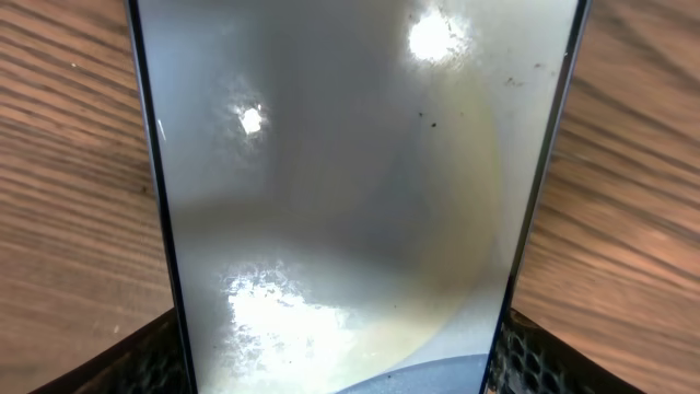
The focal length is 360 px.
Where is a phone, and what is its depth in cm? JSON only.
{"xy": [351, 118], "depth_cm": 6.2}
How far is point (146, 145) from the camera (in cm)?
8.8
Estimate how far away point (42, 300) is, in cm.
11.1
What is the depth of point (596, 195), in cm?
9.4
